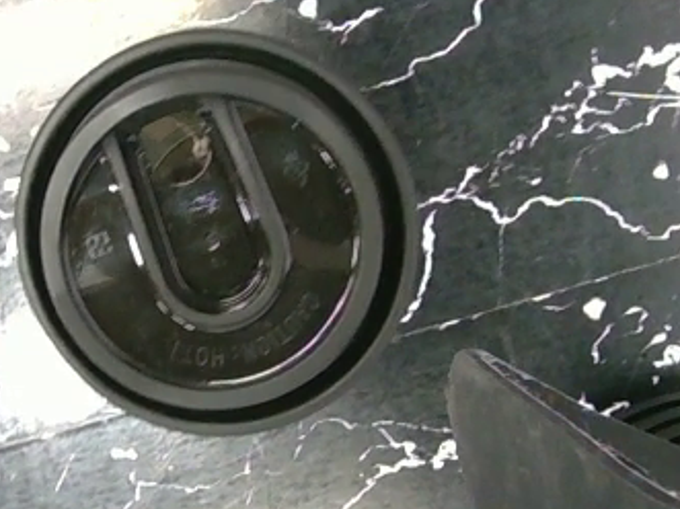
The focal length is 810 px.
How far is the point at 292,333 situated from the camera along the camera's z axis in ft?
0.55

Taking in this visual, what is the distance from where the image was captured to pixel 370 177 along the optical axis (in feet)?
0.55

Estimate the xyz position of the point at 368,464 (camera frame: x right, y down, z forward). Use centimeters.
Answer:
(0.9, 7.2, 27.8)

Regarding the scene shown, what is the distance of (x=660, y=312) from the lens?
0.918ft

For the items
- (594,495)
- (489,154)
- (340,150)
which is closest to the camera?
(594,495)

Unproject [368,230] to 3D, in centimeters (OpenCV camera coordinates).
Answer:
(0.5, -0.5, 16.7)

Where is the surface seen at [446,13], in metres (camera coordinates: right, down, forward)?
(0.034, -0.078, 0.269)

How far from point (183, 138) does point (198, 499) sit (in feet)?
0.52

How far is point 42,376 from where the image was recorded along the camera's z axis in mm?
269

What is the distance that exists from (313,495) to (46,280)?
0.15m

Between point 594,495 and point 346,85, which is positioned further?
point 346,85

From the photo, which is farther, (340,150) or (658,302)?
(658,302)

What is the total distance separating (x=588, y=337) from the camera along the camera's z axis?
279mm

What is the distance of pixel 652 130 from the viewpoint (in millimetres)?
276

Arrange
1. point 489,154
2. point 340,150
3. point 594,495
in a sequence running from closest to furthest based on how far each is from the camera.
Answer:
1. point 594,495
2. point 340,150
3. point 489,154

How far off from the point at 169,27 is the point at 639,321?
0.602 feet

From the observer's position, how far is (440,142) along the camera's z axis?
27.2 centimetres

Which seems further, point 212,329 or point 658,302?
point 658,302

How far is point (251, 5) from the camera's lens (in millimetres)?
265

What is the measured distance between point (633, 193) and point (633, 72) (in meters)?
0.04

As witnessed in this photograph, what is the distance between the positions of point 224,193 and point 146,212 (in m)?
0.02

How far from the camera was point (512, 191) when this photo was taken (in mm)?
274

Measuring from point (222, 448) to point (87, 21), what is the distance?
0.501 ft
